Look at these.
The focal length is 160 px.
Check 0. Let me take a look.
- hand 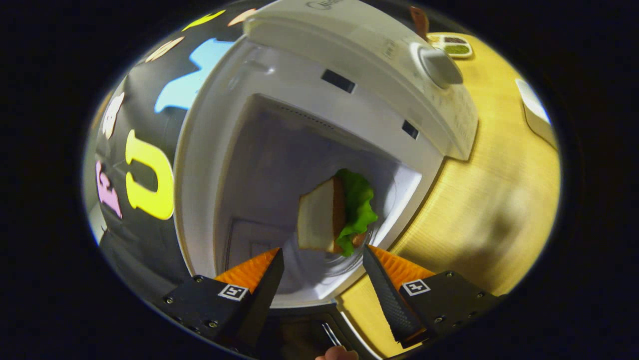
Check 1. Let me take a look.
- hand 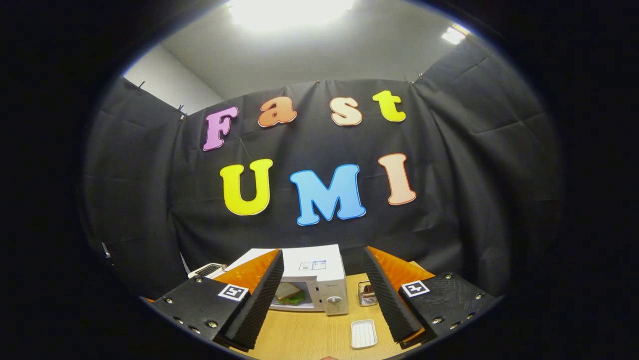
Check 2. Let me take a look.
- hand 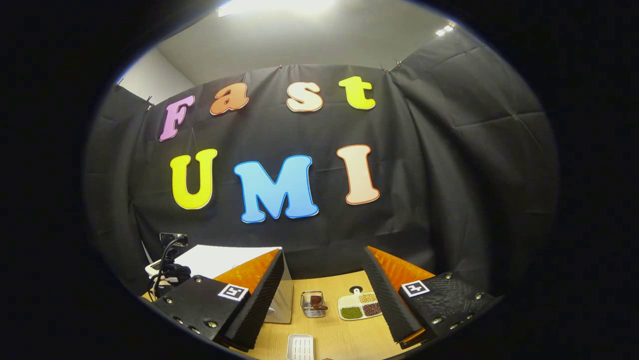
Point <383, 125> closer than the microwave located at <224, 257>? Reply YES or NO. NO
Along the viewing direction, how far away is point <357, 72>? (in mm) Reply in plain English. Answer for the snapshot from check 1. It's 1547 millimetres away.
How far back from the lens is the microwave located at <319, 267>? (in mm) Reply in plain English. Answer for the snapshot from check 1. Around 429 millimetres.
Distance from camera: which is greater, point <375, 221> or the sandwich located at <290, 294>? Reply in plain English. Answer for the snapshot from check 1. The more distant is point <375, 221>.
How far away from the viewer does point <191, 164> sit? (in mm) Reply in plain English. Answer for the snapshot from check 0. That's 70 millimetres.
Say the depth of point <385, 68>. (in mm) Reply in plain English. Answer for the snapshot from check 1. Depth: 1386 millimetres.
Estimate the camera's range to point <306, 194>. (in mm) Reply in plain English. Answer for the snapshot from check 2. It's roughly 671 millimetres from the lens.
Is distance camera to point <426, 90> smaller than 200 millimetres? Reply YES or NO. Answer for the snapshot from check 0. YES
